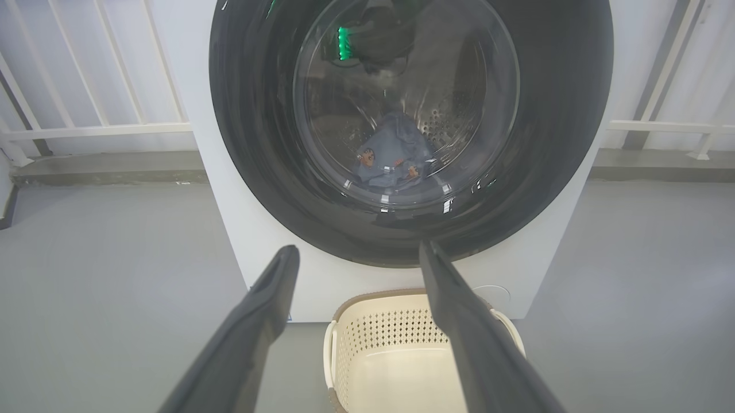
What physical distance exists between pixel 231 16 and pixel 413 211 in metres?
0.344

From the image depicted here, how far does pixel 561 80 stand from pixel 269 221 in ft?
1.520

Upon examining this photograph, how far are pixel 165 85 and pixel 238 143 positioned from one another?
1.090m

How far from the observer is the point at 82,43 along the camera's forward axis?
3.330 ft

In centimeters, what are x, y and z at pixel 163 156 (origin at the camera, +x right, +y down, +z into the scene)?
(-100.5, -31.2, 132.6)

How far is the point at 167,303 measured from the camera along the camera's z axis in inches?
27.99

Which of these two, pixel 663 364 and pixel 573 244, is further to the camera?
pixel 573 244

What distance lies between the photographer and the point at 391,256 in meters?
0.460

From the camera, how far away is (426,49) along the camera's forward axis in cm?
34.5

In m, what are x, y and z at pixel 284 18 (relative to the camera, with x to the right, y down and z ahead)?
(-0.099, -0.234, 0.315)

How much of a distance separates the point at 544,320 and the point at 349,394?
0.480m

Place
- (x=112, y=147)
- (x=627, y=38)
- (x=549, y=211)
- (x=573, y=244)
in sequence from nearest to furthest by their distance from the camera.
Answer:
(x=627, y=38) → (x=549, y=211) → (x=573, y=244) → (x=112, y=147)

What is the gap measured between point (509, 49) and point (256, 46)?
0.302m

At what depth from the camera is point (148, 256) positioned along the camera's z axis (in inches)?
34.39

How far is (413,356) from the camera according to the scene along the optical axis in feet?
1.891

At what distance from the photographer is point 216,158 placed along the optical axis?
0.432m

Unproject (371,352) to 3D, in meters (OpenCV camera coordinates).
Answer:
(0.003, 0.275, 0.579)

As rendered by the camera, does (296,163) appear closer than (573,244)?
Yes

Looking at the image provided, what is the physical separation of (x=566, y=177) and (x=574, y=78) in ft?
0.424

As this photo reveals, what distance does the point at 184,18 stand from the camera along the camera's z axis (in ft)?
1.093

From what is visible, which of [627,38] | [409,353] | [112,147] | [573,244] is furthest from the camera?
[112,147]

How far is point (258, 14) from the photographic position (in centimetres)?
30.5

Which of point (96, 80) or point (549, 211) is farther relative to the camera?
point (96, 80)
